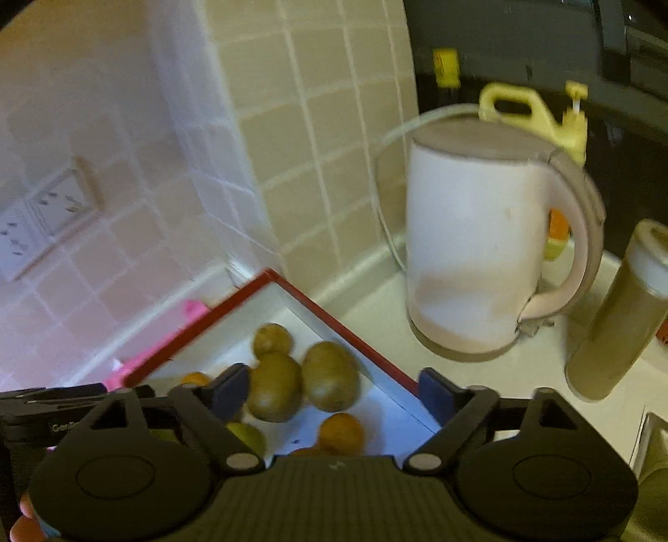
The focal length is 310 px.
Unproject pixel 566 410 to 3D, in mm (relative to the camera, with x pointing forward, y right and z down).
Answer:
(68, 67, 33)

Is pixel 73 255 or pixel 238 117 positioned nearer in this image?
pixel 238 117

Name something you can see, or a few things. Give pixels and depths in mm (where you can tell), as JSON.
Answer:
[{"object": "tall jar", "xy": [618, 321]}, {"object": "white electric kettle", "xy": [480, 259], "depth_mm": 247}, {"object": "yellow jug", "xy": [539, 113], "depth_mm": 257}, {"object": "red-rimmed white box", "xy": [290, 290], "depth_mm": 326}]

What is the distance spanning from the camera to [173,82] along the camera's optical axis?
10.46 inches

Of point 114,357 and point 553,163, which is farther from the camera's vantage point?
point 114,357

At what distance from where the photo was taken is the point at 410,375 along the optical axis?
0.342 m

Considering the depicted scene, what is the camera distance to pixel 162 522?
0.114ft

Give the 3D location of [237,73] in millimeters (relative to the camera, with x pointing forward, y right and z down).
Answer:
(208, -83, -190)

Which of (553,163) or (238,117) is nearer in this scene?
(553,163)

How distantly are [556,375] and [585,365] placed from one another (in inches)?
1.84

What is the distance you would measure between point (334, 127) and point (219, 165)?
0.431 ft

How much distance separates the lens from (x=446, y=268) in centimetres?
27.7

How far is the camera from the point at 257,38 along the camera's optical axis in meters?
0.199

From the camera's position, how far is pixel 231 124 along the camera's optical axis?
0.234 m

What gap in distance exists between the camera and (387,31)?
0.884 ft

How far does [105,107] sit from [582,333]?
68.5 centimetres

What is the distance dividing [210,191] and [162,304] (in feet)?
0.653

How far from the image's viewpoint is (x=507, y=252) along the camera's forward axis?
0.233 metres
